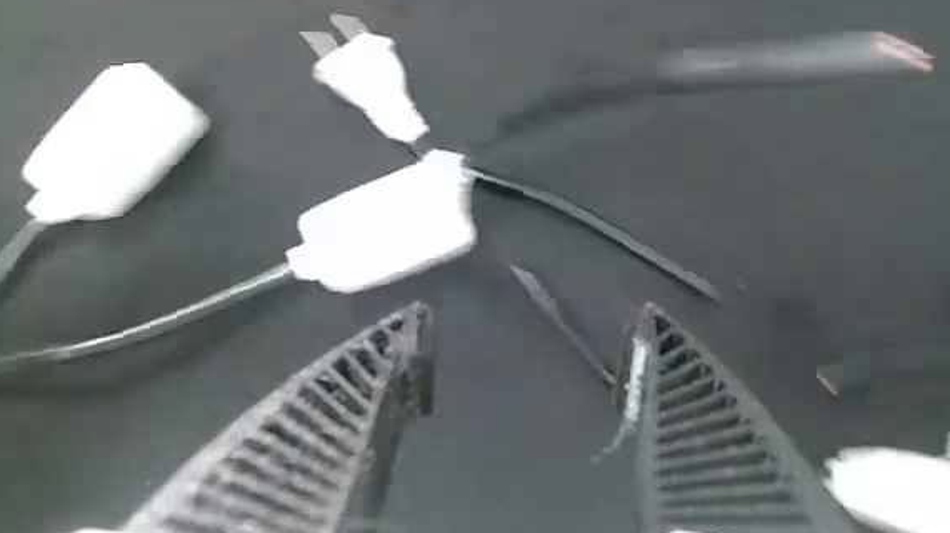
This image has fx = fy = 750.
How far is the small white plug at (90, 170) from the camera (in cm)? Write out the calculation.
Physical span ≈ 6.5 cm
Opposite edges: (43, 221), (169, 85)
Span in the image = √((169 − 43)² + (221 − 85)²) = 185 px
Depth = focal length × physical span / span in the image = 750 × 6.5 / 185 = 26.4 cm
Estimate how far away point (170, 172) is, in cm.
27.0
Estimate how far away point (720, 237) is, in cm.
26.7
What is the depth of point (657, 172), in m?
0.27
